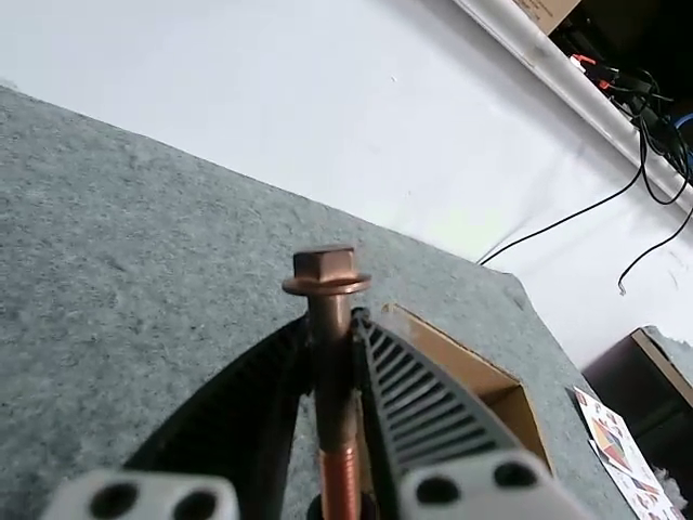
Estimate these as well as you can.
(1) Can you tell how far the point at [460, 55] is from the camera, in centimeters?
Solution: The point at [460, 55] sits about 47.0 cm away.
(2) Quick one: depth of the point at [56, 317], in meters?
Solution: That's 0.252 m.
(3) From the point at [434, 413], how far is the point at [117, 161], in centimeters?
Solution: Roughly 35.5 cm.
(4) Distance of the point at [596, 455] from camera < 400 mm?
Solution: No.
